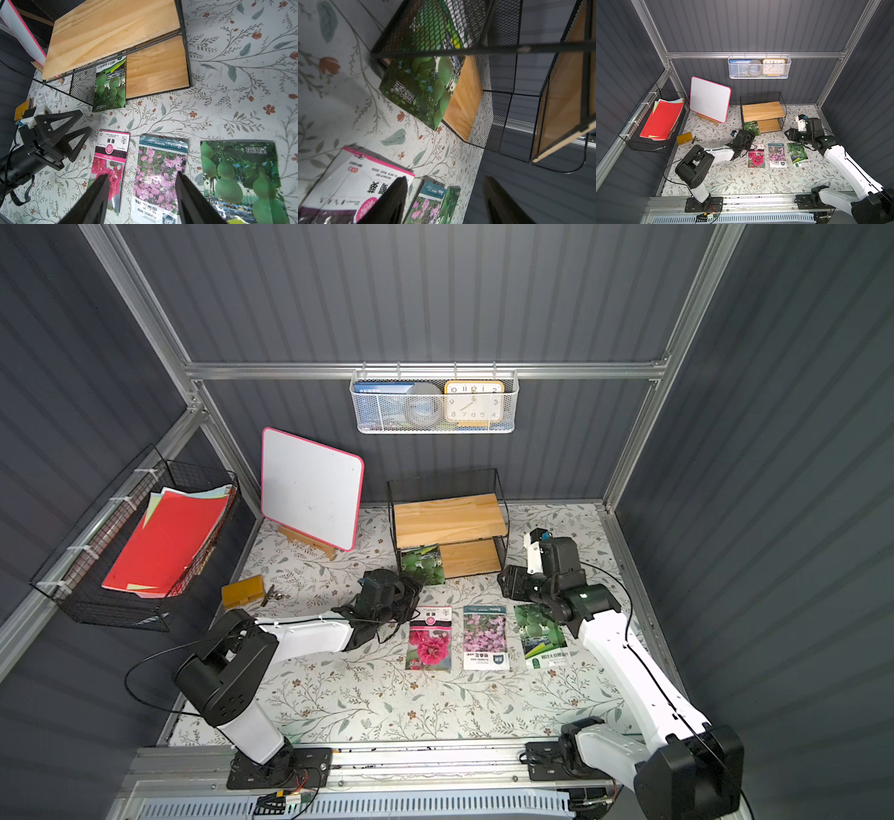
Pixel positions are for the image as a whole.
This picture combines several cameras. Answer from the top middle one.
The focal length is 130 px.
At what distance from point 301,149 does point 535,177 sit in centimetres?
75.2

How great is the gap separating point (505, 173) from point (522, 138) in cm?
19.7

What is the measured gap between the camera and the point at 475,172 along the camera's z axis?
0.566m

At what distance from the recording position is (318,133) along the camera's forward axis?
0.087m

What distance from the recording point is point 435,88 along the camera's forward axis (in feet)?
0.547

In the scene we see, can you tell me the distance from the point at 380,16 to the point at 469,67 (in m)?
0.185

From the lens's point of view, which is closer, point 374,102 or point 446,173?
point 374,102

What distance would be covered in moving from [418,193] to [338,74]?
196 mm

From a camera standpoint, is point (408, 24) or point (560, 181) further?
point (560, 181)

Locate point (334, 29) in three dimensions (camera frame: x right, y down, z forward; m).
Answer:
(-0.079, -0.054, 0.085)

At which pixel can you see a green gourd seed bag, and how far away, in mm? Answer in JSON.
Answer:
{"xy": [420, 91], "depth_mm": 141}

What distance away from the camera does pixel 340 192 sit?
0.104 m

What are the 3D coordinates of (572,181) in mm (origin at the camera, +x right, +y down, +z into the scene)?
(524, 272, 536)

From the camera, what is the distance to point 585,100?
3.78 inches

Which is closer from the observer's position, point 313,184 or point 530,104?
point 313,184

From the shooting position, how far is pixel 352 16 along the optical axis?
92mm

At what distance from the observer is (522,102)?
587 millimetres

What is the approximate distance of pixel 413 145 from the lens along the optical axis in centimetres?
17.8
